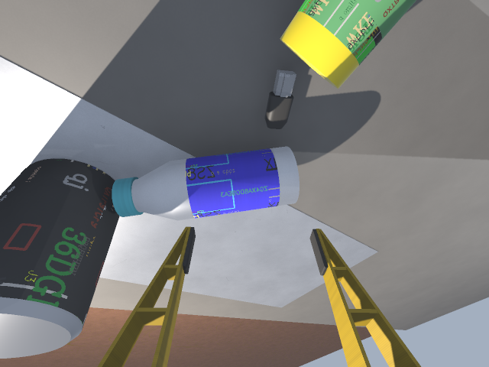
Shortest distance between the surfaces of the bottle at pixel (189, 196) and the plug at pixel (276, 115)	0.015 meters
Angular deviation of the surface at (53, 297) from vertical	0 degrees
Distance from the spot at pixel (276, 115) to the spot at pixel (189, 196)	0.085 meters
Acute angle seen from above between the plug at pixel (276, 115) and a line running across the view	83 degrees
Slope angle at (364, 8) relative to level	15 degrees
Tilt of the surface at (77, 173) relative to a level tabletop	90 degrees
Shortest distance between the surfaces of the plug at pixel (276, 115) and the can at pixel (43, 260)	0.133 meters
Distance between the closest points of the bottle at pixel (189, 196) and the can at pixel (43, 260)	0.007 meters
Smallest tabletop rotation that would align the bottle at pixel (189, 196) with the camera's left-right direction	2 degrees
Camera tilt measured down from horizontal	48 degrees
